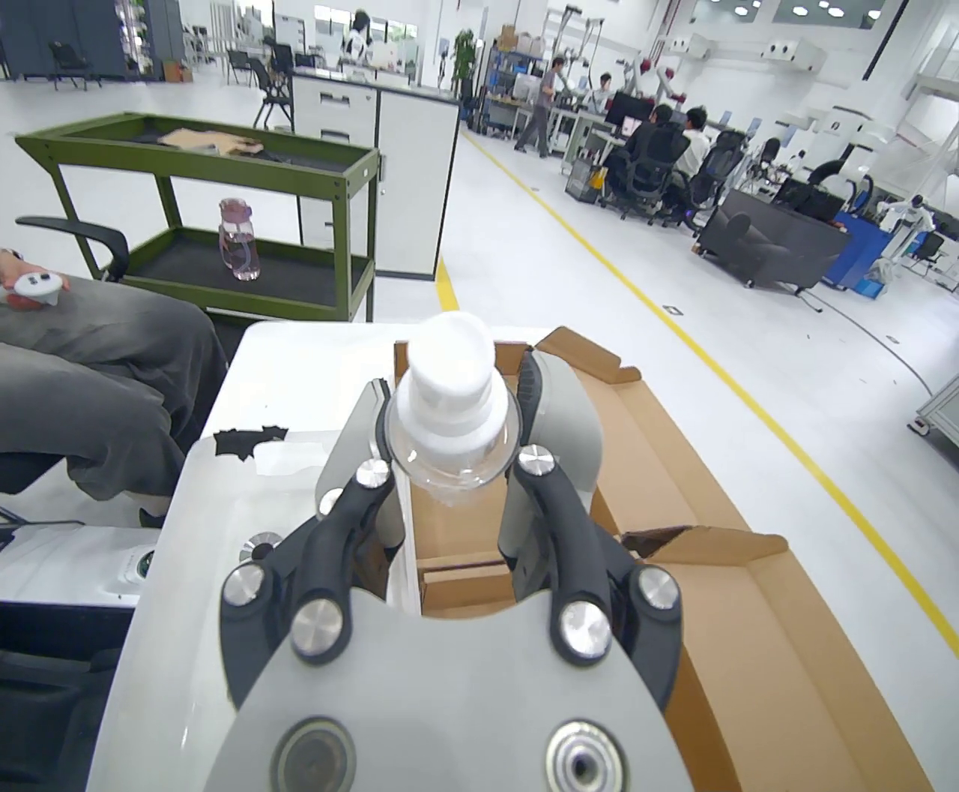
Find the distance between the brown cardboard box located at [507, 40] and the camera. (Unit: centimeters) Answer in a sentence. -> The depth is 531.1 centimetres.
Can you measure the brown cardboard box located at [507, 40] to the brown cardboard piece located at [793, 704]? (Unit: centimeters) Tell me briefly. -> Around 760.4 centimetres.
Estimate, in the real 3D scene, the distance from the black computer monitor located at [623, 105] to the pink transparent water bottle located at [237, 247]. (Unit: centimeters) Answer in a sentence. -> It's about 453.5 centimetres.
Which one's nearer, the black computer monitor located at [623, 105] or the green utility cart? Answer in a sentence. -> Pretty sure it's the green utility cart.
